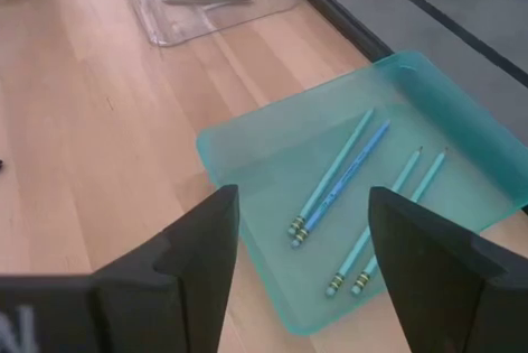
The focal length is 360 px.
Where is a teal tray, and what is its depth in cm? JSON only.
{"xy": [269, 151], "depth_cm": 38.4}
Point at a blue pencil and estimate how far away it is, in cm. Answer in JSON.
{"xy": [338, 188], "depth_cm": 35.5}
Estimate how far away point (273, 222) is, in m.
0.340
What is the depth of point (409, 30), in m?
1.830
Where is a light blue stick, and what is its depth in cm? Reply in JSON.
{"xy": [299, 222], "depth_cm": 33.6}
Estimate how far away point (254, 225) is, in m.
0.339
